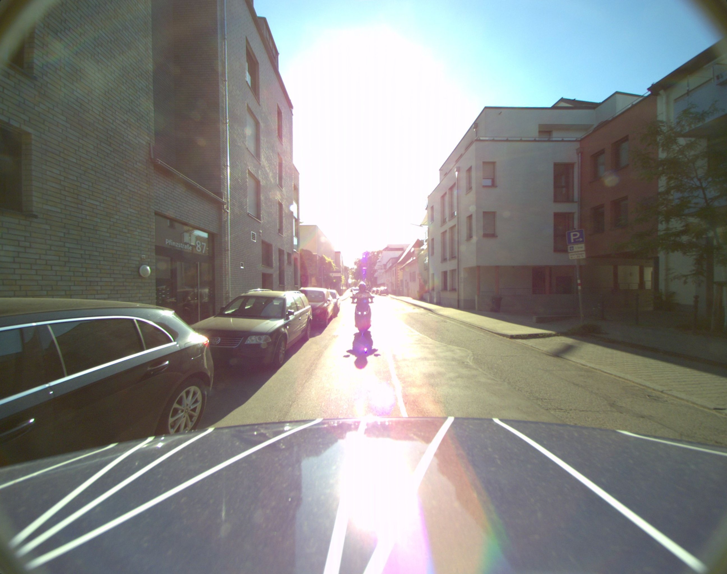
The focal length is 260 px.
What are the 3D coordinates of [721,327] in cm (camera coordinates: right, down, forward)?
(992, 104, 711)

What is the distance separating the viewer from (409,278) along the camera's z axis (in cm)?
3631

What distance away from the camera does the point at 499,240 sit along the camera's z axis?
1481 centimetres

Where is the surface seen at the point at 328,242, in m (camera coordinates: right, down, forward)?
(-5.56, -7.16, 38.66)

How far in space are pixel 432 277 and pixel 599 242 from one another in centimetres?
1174

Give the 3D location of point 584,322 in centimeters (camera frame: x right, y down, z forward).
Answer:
(853, 126, 992)

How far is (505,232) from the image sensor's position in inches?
584

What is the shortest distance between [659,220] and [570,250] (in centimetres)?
265

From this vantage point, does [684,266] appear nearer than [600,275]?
Yes

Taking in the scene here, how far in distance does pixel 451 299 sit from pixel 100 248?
18007 mm

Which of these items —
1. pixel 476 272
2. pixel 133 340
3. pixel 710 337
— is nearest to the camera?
pixel 133 340

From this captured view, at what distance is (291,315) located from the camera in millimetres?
6300

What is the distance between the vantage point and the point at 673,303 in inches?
418

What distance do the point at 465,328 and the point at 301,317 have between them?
6.80 metres

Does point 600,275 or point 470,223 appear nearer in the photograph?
point 470,223

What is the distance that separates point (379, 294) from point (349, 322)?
1834 inches

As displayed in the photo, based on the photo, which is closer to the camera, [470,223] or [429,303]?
[470,223]

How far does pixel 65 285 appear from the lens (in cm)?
432

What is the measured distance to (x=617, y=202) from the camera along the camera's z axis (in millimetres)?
13092

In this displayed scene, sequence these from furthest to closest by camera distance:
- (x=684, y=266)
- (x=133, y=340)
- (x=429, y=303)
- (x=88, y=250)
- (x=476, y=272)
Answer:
(x=429, y=303) → (x=476, y=272) → (x=684, y=266) → (x=88, y=250) → (x=133, y=340)

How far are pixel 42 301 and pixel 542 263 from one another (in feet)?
62.4

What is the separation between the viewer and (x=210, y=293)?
8774 millimetres

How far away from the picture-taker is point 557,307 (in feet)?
49.8
